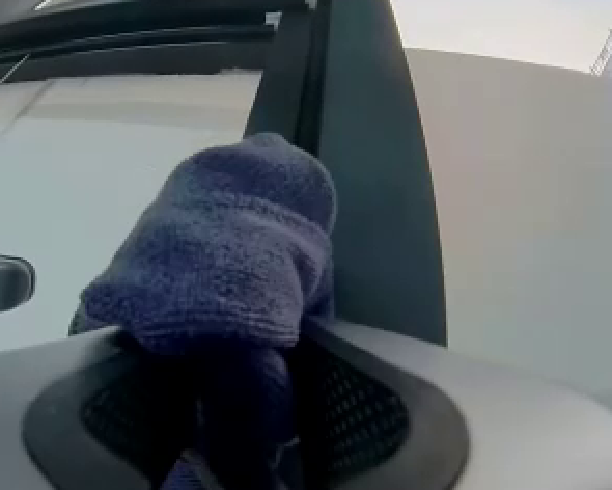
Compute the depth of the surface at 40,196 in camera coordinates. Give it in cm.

The surface at 40,196 sits about 26.2 cm away.

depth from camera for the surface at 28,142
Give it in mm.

The camera is 294 mm from the surface at 28,142.

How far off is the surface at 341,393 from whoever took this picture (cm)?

7.8 cm from the camera.

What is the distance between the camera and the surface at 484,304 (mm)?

228 mm from the camera.

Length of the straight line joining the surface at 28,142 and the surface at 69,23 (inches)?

That's roughly 6.8 in.

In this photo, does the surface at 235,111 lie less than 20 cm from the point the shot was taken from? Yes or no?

no

